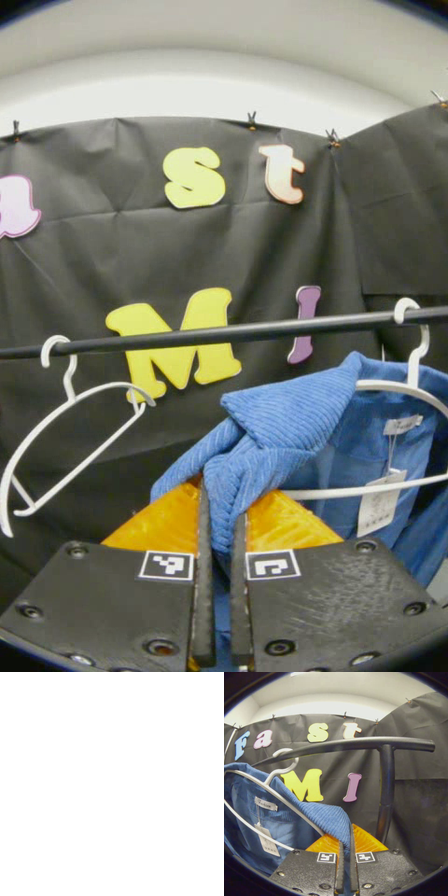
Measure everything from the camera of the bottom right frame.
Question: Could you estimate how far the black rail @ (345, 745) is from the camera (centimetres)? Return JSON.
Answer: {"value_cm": 14.3}

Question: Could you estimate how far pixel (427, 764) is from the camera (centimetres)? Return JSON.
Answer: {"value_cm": 38.6}

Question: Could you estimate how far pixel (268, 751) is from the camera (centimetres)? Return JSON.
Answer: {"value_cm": 71.4}

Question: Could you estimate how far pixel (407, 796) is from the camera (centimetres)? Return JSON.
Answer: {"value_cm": 56.7}

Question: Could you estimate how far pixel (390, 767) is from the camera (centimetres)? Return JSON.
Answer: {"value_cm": 11.3}

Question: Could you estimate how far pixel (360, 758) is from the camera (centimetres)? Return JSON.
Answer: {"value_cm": 87.3}

